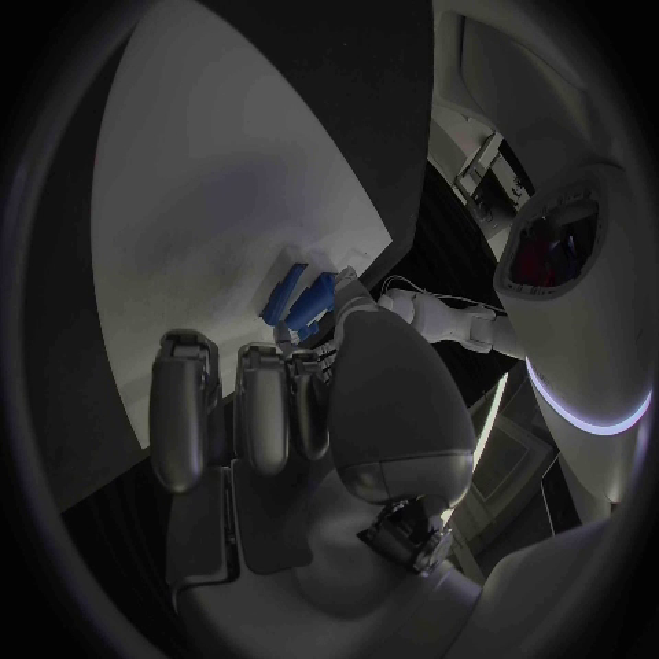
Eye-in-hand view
What is the true 3D distance from pixel 268,297 to pixel 224,220 in mm?

97 millimetres

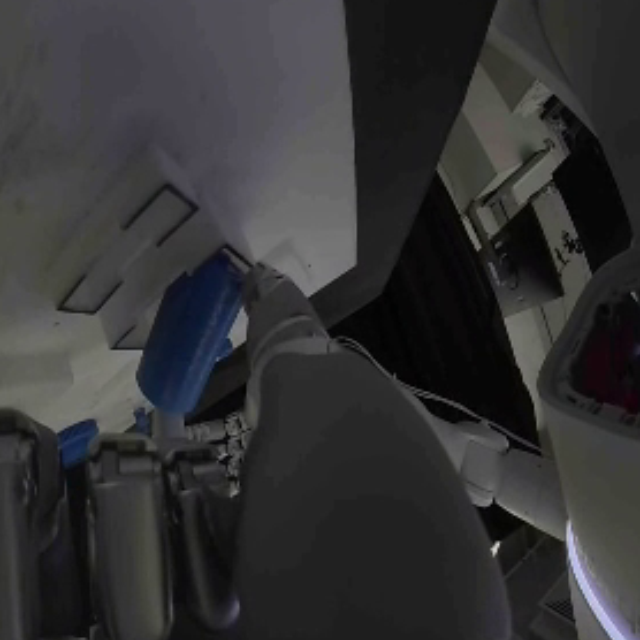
What is the true 3D distance from pixel 484,436 to pixel 65,325 in mm?

640 millimetres

